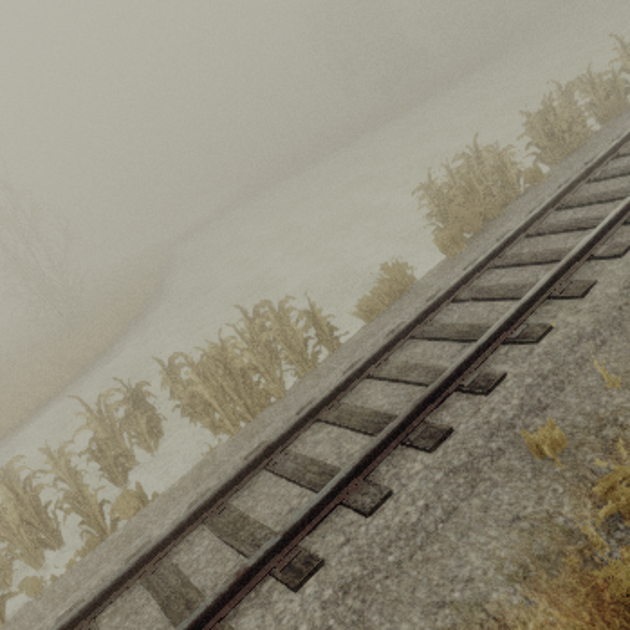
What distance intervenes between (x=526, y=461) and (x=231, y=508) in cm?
324

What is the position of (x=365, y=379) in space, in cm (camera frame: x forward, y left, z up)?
(836, -64, -91)

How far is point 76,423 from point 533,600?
1400 centimetres

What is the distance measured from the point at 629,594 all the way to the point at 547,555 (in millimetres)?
541

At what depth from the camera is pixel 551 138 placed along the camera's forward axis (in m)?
14.6

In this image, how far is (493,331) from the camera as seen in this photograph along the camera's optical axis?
7.49 m

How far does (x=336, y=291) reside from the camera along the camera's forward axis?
15.6 m

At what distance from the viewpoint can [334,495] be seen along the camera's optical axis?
614 centimetres

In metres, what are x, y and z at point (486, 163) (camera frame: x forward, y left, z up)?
(14.60, -3.93, 3.63)

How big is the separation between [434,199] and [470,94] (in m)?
27.2

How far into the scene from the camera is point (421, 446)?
6.36m

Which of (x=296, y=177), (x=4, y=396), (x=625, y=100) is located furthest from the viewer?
(x=296, y=177)

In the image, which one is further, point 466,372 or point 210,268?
point 210,268

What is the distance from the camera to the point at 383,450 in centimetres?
651

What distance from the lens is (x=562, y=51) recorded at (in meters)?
35.0

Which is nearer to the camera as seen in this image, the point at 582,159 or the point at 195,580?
the point at 195,580

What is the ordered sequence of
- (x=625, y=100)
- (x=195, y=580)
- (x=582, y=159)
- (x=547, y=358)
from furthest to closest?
(x=625, y=100), (x=582, y=159), (x=547, y=358), (x=195, y=580)

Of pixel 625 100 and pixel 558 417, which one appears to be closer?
pixel 558 417

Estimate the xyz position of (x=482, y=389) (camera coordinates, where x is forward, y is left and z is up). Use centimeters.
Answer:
(682, -178, -81)

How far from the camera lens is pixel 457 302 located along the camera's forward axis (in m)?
9.26

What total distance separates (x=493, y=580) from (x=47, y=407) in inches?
680

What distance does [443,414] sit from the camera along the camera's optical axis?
22.3 ft

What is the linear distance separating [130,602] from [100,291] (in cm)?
3246
